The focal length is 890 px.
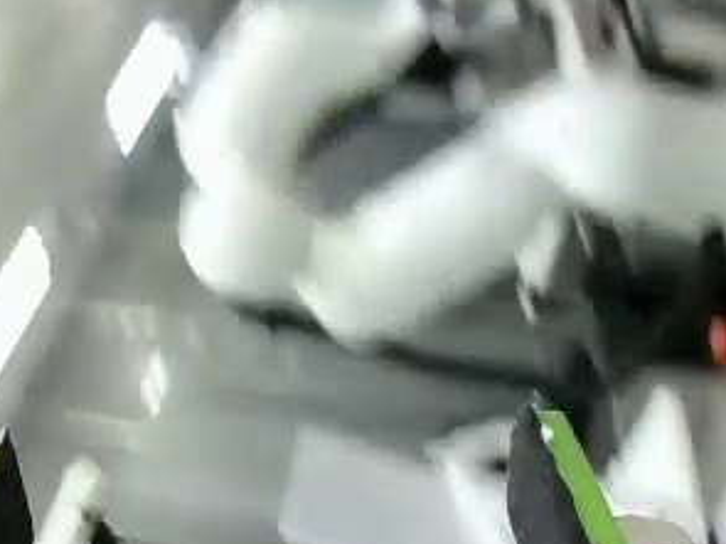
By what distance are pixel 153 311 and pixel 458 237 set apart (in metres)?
3.237

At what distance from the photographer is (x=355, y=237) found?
0.847 metres

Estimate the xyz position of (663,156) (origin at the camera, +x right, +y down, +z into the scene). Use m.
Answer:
(0.253, -0.092, 0.724)

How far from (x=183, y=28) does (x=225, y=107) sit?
15.419ft

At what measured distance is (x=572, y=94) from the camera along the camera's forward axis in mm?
752

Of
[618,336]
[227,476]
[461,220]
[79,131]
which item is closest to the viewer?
[461,220]

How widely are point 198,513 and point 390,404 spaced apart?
918 millimetres

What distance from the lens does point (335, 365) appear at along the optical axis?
3.814 meters

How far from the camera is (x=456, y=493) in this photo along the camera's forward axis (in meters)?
1.249

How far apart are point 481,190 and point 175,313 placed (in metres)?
3.230

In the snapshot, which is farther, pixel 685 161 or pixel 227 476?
pixel 227 476

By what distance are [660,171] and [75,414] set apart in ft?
10.389

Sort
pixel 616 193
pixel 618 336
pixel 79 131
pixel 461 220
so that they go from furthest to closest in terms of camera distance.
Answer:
pixel 79 131 > pixel 618 336 > pixel 461 220 > pixel 616 193

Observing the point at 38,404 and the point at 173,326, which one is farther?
the point at 173,326

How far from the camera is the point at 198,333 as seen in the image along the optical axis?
384.0 cm

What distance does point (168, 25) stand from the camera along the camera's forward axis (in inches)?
192.17

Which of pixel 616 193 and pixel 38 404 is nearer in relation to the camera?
pixel 616 193

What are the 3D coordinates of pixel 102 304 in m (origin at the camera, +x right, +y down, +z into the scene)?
(-1.149, 0.150, 3.882)

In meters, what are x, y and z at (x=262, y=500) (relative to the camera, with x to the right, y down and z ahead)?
(-0.366, 0.873, 3.348)

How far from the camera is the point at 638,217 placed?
759 mm

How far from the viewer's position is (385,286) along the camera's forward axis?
0.837 metres

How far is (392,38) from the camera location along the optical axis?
84.6cm

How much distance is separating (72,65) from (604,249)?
2.323m
